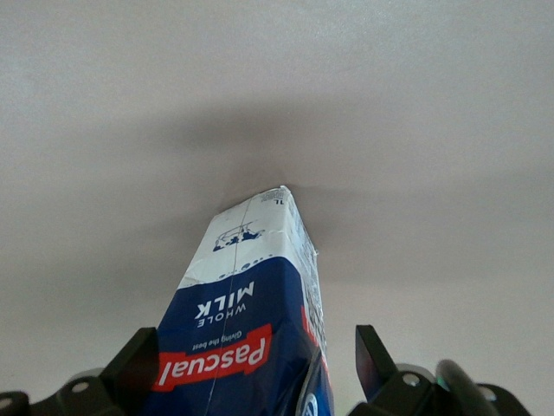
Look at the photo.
Query: How far does the carton seen at (247, 320) lie from the point of view of this shot in centimetres?
Result: 14.7
Query: Which one is more distant from the lens: the spot at (64, 377) or the spot at (151, 114)?
Result: spot at (64, 377)
Query: Could you check if the spot at (289, 143) is closer to the camera than 60 centimetres?
Result: Yep.
Query: Kindly provide the distance between the carton seen at (247, 320) and the spot at (151, 114). Measure in centimetres.
Result: 19.0
Query: Which one's further back, the spot at (526, 55) or the spot at (506, 210)?
Result: spot at (506, 210)
Query: Give the depth of the spot at (339, 149) relative to the camera. Measure in centimetres.
Result: 26.6
Query: Camera-to-spot at (67, 70) range in centimetres?
Result: 25.4
